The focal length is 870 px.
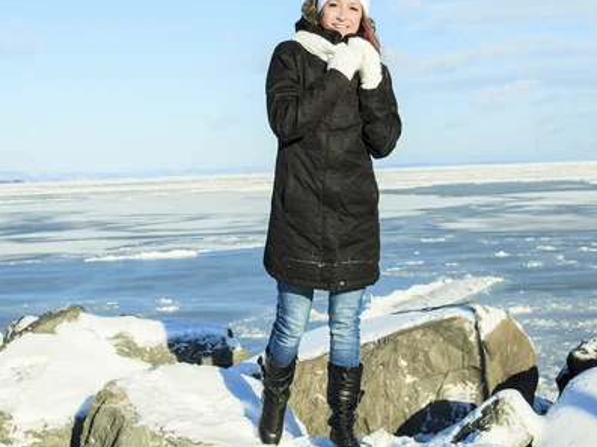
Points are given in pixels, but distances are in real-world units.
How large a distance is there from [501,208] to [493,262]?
1237 centimetres

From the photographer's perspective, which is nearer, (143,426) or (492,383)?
(143,426)

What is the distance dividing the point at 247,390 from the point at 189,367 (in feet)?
1.28

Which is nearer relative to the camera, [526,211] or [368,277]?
[368,277]

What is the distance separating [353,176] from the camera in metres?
3.50

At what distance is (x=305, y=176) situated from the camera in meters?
3.45

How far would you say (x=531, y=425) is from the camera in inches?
164

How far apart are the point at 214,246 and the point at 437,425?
11.3 metres

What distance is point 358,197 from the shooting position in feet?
11.4

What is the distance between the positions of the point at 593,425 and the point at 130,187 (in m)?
58.9

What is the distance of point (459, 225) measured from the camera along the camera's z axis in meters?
19.2

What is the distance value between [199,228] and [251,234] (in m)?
2.57

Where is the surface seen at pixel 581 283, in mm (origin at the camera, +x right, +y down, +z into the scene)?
(3472, 740, 10635)

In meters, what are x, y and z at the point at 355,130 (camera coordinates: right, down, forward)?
(0.23, -0.38, 3.51)

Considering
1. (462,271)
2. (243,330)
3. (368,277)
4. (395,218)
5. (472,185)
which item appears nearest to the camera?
(368,277)

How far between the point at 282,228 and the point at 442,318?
2044mm

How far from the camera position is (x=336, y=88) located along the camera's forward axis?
3291 mm

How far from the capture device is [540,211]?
22867 mm

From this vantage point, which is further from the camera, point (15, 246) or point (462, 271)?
point (15, 246)

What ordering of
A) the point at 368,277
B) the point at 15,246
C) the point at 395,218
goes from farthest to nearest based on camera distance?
the point at 395,218 → the point at 15,246 → the point at 368,277

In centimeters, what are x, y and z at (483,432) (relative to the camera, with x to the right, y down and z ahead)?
(84, 95, 395)

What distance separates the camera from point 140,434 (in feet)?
12.6

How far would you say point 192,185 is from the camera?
59439 millimetres
